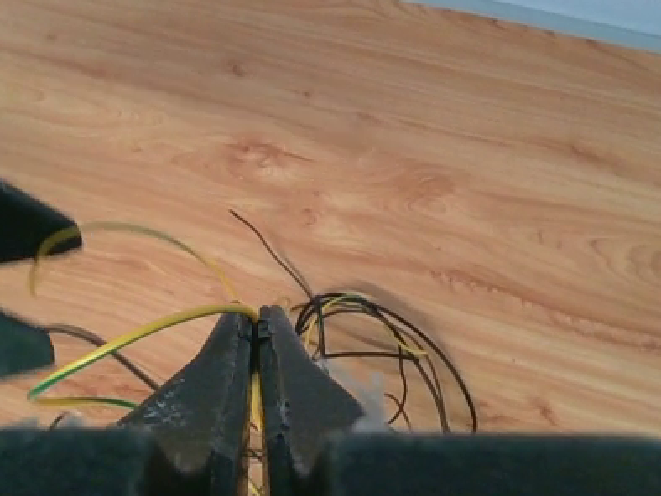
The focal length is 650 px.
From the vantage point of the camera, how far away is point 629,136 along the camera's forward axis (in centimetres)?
46.0

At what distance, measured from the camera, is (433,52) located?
47.8 cm

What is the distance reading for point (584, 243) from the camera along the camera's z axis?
0.438 m

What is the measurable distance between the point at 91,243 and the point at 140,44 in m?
0.161

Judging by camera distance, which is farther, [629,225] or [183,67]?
[183,67]

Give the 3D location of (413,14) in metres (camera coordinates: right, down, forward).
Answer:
(0.061, -0.174, 0.488)

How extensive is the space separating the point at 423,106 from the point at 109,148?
226 mm

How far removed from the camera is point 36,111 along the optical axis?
465mm

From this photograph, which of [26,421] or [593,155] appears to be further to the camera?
[593,155]

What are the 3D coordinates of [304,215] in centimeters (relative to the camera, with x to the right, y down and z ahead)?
(-1.8, -2.2, 44.3)

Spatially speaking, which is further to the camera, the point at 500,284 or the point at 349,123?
the point at 349,123

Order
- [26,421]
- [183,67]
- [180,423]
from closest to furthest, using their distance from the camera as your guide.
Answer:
[180,423] → [26,421] → [183,67]

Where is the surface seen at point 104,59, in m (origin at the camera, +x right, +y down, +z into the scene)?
(-0.171, -0.144, 0.478)

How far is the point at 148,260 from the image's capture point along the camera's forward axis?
0.433 metres

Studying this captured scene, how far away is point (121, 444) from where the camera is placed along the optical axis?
1.33 inches

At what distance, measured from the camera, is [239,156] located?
45.5 cm

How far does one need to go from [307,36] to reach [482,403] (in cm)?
28.4

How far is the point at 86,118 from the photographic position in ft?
1.522

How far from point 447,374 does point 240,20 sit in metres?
0.296

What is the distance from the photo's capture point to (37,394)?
0.392 meters

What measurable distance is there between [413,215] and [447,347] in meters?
0.089

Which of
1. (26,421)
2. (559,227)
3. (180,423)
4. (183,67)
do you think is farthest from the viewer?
(183,67)

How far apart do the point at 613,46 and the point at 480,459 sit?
50.7cm
